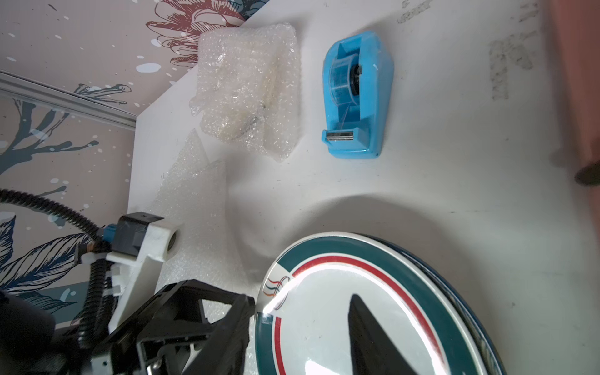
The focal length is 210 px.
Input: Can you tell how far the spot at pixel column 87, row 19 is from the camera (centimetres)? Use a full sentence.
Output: In this image, the depth of the spot at pixel column 87, row 19 is roughly 39.6 centimetres.
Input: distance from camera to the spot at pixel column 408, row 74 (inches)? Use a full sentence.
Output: The spot at pixel column 408, row 74 has a depth from the camera of 7.6 inches.
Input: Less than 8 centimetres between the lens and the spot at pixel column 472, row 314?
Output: No.
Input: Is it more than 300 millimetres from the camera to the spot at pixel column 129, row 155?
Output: Yes.
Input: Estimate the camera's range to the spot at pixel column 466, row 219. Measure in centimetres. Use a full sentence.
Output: Measured from the camera, the spot at pixel column 466, row 219 is 15.8 centimetres away.
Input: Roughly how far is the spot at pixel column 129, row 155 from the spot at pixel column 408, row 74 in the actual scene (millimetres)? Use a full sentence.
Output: The segment joining the spot at pixel column 129, row 155 and the spot at pixel column 408, row 74 has a length of 832 millimetres.
